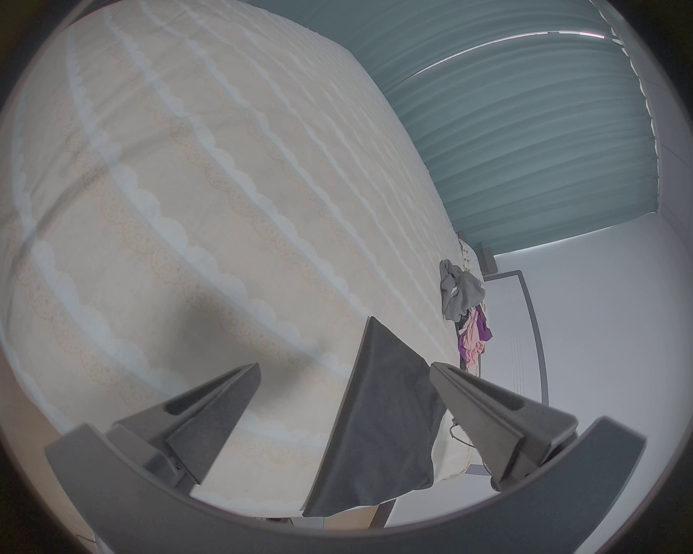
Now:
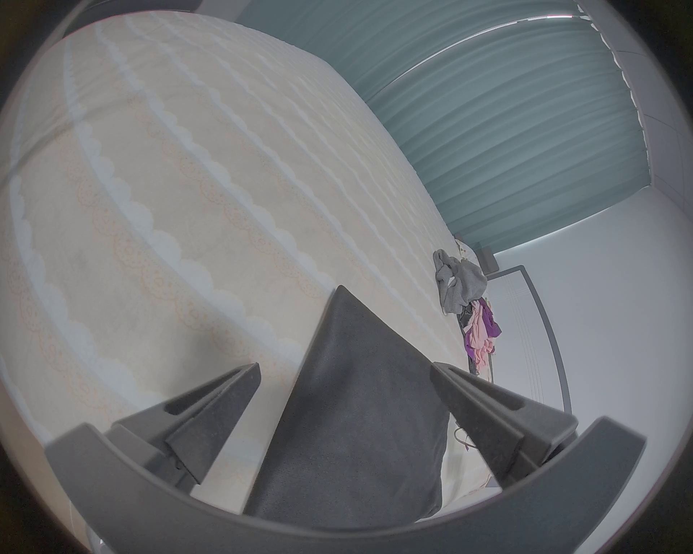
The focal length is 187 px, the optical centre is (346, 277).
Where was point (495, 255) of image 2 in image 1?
[495, 257]
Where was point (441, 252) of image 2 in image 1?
[447, 262]
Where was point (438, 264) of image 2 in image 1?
[443, 273]
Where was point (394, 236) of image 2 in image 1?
[411, 256]
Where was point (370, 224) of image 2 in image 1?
[395, 250]
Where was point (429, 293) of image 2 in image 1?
[434, 303]
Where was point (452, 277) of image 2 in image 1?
[454, 287]
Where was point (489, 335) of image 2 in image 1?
[481, 339]
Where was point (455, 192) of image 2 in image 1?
[463, 193]
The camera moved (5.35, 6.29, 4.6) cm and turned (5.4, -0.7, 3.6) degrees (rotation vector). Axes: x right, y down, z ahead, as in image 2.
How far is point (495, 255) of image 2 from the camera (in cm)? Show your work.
Match in image 1: (495, 257)
Lens distortion: too large to triangulate
Estimated depth ≈ 148.3 cm
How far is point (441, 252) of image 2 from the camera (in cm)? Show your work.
Match in image 1: (447, 262)
Lens distortion: too large to triangulate
Estimated depth ≈ 56.0 cm
